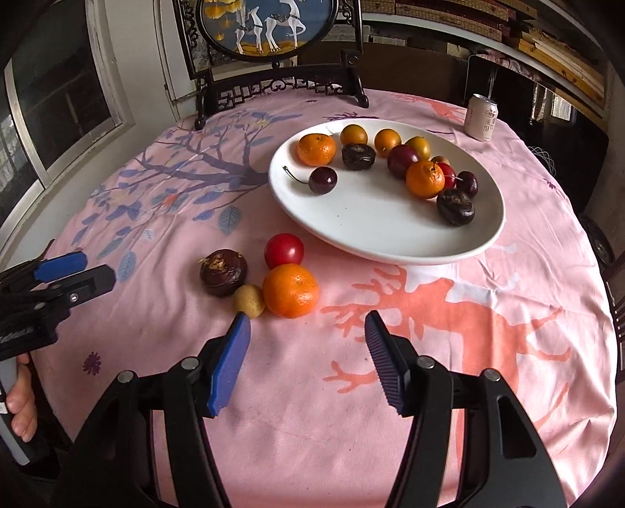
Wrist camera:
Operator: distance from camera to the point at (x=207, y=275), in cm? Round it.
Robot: 17 centimeters.
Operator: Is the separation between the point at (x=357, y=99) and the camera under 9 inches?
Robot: Nope.
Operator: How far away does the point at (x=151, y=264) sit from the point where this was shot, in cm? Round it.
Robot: 21 centimeters.
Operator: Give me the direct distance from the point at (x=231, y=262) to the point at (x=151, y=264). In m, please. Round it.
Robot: 0.10 meters.
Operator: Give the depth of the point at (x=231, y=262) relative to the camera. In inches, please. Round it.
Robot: 7 inches.
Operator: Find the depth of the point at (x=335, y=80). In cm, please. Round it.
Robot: 46 centimeters.
